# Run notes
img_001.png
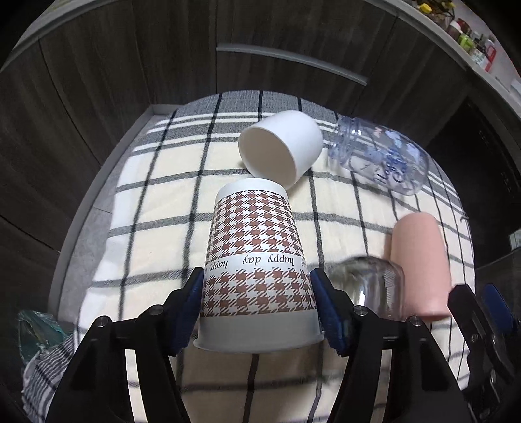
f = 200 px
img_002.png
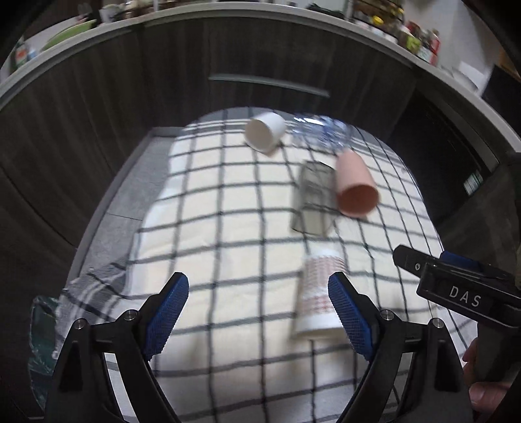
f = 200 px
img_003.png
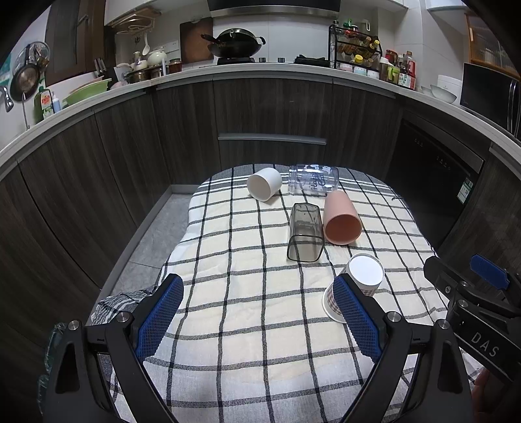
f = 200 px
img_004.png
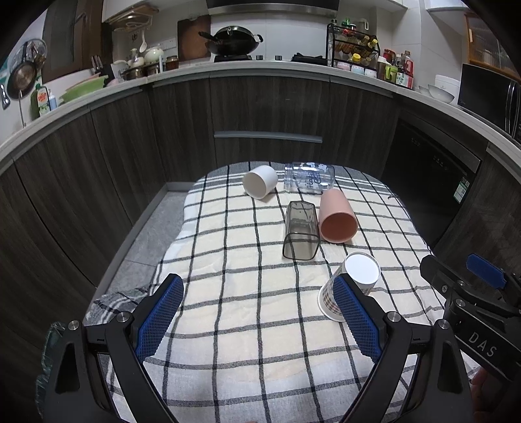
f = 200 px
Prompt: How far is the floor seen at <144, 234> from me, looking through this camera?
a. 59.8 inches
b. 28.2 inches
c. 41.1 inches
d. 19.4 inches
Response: c.

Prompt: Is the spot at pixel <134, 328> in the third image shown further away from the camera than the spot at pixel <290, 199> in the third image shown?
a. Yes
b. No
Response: b.

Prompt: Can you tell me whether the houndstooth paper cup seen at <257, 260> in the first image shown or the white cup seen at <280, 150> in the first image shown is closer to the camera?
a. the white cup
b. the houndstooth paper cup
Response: b.

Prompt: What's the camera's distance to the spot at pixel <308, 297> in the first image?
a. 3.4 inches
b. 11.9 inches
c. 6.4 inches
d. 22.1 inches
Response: a.

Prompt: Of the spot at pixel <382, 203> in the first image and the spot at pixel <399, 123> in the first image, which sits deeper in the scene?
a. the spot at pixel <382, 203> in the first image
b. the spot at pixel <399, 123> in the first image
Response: b.

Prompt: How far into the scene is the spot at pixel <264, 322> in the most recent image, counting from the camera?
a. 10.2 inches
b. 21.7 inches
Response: a.

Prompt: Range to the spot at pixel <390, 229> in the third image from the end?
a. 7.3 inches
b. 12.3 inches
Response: b.

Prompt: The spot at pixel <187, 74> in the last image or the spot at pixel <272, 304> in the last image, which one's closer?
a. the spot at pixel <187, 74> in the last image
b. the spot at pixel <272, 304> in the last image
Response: b.

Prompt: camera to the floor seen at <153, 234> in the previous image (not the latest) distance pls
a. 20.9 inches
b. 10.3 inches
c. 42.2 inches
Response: c.

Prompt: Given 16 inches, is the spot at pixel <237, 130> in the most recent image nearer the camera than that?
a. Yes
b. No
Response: b.

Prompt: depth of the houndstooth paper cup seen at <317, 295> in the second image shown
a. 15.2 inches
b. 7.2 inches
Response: b.

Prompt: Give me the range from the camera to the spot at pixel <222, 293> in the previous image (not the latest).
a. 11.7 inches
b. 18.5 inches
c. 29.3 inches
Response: a.

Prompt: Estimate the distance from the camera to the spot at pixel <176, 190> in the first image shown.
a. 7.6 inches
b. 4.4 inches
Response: a.

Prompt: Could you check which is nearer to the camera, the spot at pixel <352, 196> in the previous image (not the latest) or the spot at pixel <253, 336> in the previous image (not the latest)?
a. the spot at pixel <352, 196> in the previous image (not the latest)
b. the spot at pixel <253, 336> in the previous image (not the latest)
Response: b.

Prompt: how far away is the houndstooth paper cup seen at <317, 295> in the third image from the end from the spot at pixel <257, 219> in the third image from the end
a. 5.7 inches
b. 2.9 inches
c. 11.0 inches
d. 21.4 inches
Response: a.

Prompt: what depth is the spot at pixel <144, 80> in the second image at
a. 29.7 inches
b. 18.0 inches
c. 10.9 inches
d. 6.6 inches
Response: a.

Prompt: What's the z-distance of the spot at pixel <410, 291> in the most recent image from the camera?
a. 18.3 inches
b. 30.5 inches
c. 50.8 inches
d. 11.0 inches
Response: d.

